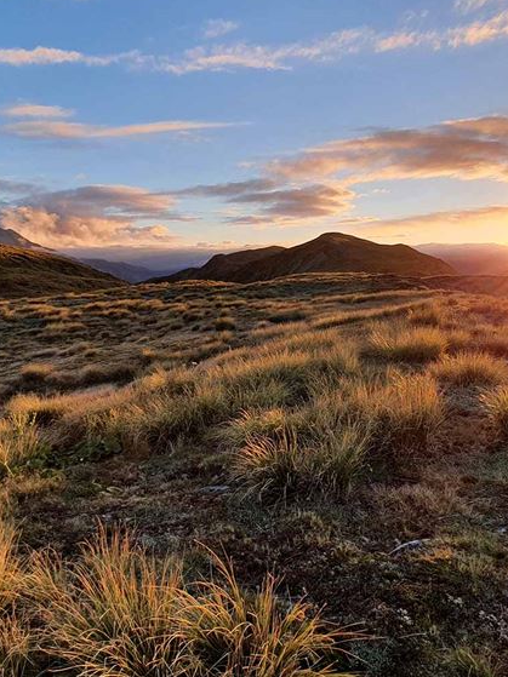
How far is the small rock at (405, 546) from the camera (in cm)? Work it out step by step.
Opposite edges: (387, 553), (427, 541)
Actual size ≈ 27.6 cm
Size in pixels = √((427 - 387)² + (553 - 541)²) = 42 px
Focal length ≈ 500 px
Distance from the camera = focal length × actual size / size in pixels = 500 × 27.6 / 42 = 328.6 cm
